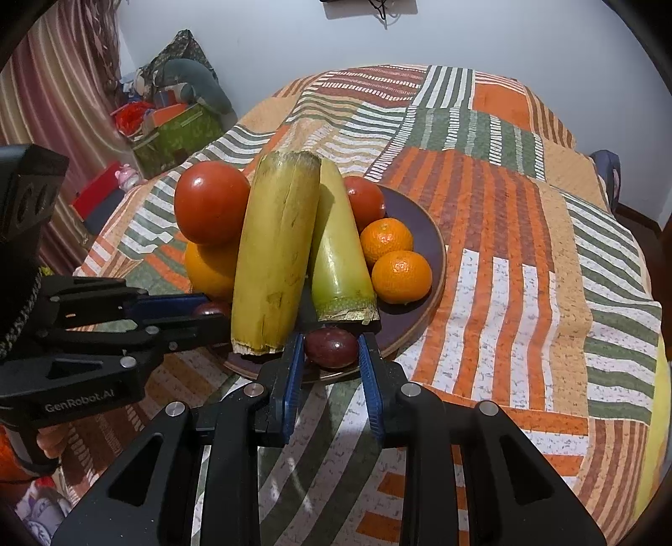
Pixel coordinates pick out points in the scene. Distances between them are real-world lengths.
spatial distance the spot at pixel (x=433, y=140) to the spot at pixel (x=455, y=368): 30.5 centimeters
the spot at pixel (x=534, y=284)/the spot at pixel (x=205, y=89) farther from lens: the spot at pixel (x=205, y=89)
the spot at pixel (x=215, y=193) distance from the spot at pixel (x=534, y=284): 20.7 centimeters
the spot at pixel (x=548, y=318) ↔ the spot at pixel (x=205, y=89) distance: 170.3 centimeters
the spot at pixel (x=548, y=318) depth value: 12.2 centimeters
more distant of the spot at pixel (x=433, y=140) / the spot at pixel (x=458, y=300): the spot at pixel (x=433, y=140)
